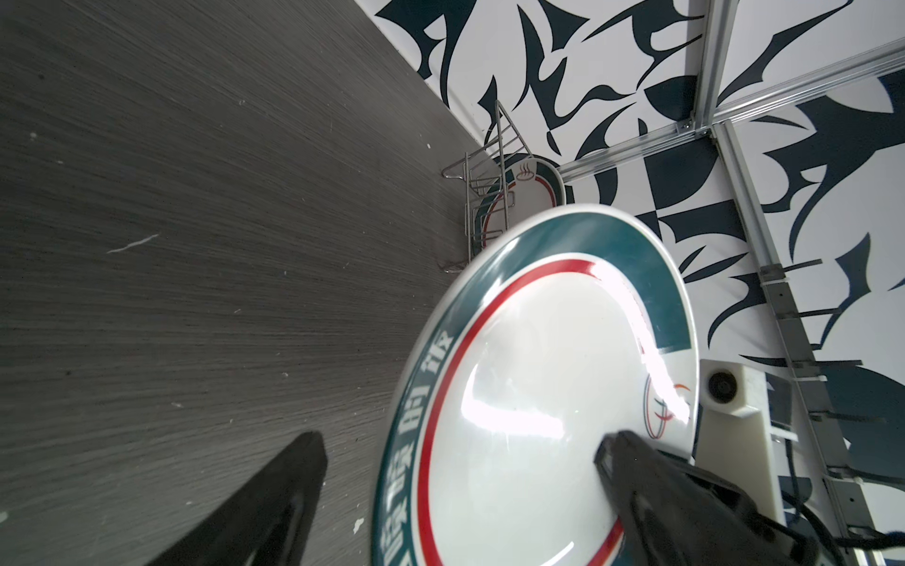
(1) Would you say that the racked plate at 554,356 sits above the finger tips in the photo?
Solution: yes
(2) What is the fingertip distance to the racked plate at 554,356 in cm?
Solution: ~6.0 centimetres
